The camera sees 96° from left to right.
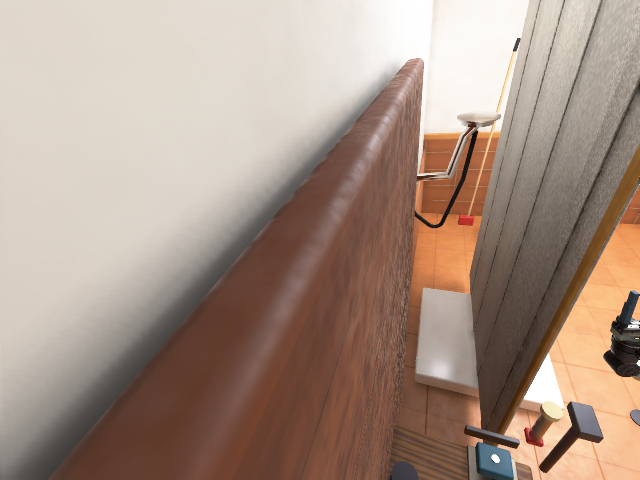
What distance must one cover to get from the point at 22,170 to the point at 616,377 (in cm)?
323.4

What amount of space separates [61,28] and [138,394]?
15.3 cm

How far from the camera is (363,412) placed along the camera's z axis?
1.361ft

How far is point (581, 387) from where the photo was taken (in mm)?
2116

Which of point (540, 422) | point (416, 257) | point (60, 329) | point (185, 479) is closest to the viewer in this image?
point (185, 479)

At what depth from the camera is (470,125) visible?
116.2cm

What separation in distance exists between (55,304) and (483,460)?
1.536m

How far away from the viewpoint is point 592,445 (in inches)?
72.36

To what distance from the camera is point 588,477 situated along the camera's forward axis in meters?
1.720

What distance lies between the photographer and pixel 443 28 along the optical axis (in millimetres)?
3046

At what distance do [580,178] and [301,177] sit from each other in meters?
1.020

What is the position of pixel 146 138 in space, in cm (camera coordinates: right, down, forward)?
(-9.4, -5.5, 15.8)

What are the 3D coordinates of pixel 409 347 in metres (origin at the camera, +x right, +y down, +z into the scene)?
(0.787, 0.945, 2.555)

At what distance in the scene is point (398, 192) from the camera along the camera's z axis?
594 mm

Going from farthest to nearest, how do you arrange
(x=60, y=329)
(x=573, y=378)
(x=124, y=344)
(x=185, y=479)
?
(x=573, y=378)
(x=124, y=344)
(x=60, y=329)
(x=185, y=479)

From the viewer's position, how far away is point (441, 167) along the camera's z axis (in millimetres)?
3820

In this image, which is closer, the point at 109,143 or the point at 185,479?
the point at 185,479

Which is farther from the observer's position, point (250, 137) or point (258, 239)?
point (250, 137)

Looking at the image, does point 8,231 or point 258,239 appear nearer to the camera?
point 8,231

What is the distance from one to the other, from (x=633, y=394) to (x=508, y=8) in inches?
134.78

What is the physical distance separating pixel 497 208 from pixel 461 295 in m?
1.070

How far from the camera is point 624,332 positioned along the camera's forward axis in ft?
2.581

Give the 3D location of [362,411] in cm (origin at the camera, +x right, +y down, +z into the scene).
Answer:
(5.9, 23.9, 40.5)
